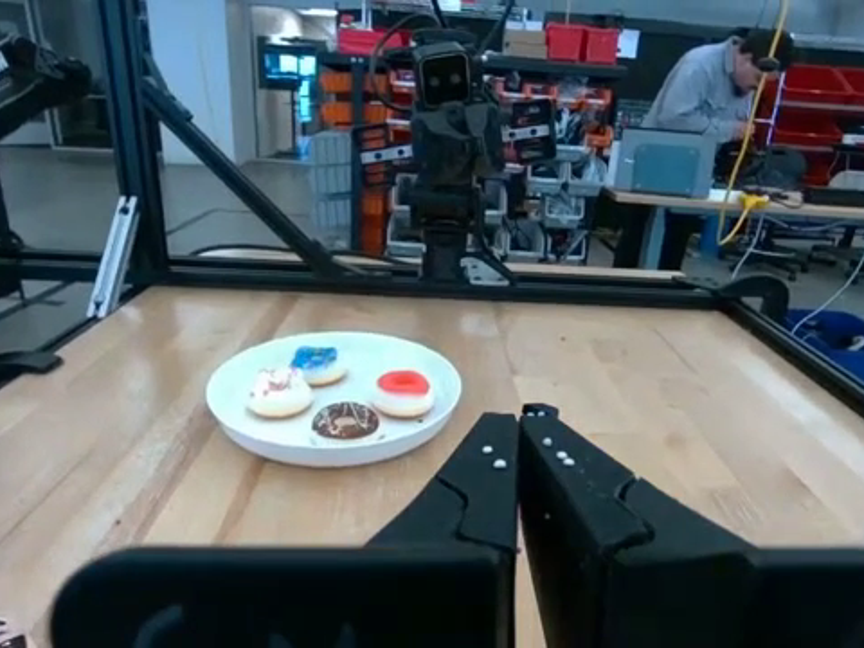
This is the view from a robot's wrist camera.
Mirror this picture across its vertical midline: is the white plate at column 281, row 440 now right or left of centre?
right

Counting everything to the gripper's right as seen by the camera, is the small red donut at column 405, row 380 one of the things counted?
no

